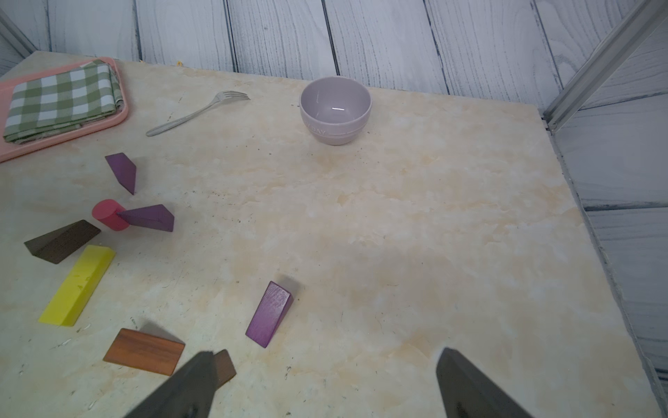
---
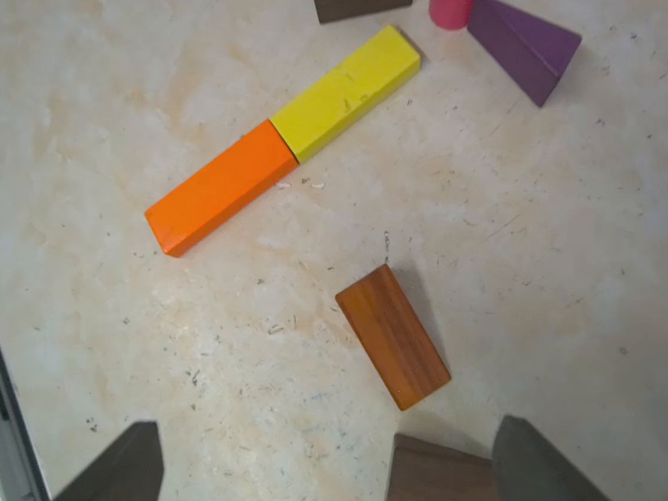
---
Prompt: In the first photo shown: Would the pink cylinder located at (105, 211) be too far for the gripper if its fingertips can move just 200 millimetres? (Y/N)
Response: Y

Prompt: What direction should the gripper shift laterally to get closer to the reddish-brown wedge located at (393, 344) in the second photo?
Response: Right

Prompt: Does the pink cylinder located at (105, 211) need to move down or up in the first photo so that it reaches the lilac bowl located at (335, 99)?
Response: Up

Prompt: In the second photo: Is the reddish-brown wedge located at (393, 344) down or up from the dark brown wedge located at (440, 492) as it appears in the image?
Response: Up

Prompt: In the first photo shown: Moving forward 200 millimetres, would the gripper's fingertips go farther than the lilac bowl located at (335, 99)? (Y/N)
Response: N

